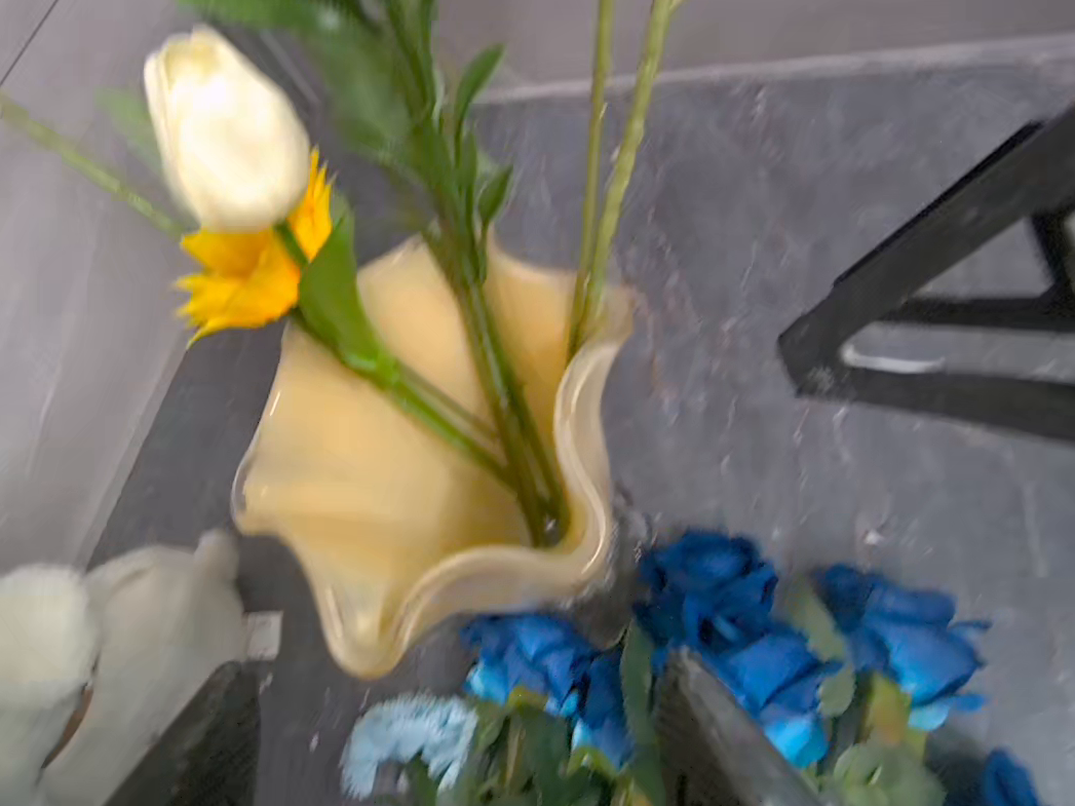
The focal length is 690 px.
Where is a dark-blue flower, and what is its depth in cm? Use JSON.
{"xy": [911, 642], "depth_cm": 29.0}
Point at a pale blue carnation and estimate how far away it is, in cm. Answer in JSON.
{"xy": [411, 728], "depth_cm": 35.2}
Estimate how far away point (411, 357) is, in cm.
29.3
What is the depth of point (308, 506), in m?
0.252
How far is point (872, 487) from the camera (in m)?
0.367
